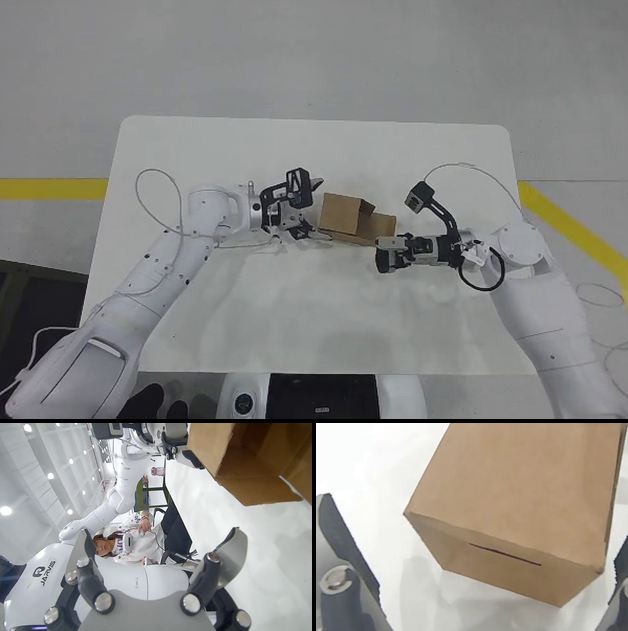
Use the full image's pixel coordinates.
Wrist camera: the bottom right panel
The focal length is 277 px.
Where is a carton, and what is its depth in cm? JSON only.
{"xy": [522, 494], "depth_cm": 10.8}
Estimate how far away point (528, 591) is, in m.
0.159
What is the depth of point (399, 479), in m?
0.216
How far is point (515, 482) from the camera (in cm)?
11.1
